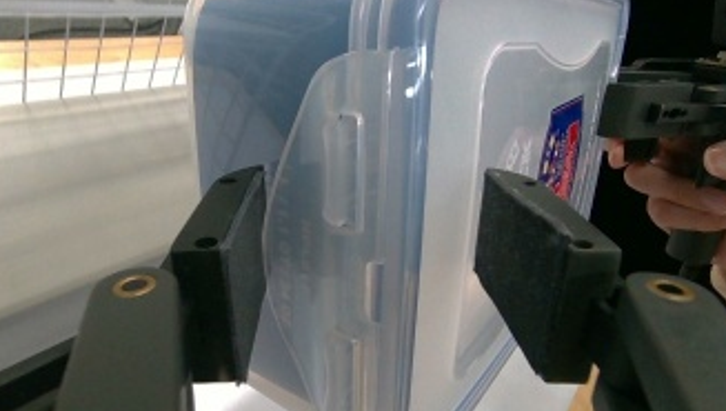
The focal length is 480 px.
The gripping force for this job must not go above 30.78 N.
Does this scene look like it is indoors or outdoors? Indoors
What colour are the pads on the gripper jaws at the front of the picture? The pads are black.
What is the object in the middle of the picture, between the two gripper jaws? It is a see-through plastic container with a clip-on lid.
Looking at this photo, what's the depth of pixel column 229, row 318? Report lengths in centimeters. Leave out the unit. 7.9
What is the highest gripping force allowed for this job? The highest gripping force allowed is 30.78 N.
Checking: how far is pixel column 422, row 74 from my camera right now? Report lengths in centimeters. Leave out the unit. 9.2
How far is the side latch located at column 334, row 252 from where the picture was taken? Report lengths in centimeters. Leave out the unit. 10.8
depth from camera for pixel column 112, row 352
Report lengths in centimeters. Leave out the unit. 5.9
